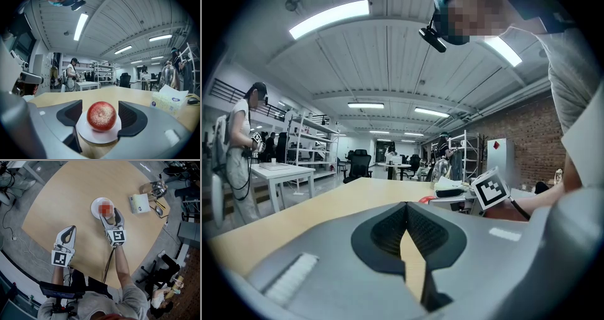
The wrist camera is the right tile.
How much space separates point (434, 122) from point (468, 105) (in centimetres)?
188.0

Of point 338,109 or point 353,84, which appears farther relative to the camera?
point 338,109

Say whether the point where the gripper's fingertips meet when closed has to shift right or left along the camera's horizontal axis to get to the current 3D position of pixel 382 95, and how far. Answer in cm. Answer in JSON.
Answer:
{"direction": "left", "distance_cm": 62.4}

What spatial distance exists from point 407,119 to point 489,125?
3.302m

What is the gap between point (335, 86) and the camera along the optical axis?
6.359 ft

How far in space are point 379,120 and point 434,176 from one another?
4212 millimetres

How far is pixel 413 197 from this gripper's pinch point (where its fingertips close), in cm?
39.5

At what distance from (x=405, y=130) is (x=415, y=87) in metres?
2.684

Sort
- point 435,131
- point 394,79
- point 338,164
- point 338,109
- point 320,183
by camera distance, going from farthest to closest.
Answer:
point 435,131
point 338,164
point 338,109
point 320,183
point 394,79

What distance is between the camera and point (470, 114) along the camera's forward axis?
9.319 ft

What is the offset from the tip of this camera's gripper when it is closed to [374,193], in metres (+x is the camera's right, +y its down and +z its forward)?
(-0.175, 0.142, 0.381)

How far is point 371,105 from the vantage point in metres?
2.539

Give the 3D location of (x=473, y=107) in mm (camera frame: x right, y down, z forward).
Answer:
(2370, -1752, 2597)

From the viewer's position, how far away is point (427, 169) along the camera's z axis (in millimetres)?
3346

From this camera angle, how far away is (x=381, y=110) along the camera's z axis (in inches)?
141.41

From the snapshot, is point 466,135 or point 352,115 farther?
point 352,115

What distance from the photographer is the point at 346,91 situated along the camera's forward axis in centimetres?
220.5

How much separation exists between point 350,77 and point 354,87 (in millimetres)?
422

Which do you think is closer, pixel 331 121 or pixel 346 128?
pixel 331 121

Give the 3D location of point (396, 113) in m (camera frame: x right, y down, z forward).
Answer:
(-0.372, -1.896, 3.728)

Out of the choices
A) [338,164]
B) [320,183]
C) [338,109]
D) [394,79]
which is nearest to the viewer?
[394,79]

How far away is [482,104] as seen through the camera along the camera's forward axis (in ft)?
7.620

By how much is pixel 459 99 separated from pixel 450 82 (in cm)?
83.7

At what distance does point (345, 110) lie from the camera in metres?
3.428

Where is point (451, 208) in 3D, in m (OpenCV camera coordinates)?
(0.112, 0.120, 0.196)

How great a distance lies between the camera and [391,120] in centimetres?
418.5

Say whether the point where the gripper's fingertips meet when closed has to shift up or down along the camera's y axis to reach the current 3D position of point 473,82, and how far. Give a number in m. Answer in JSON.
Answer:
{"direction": "up", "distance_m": 1.869}
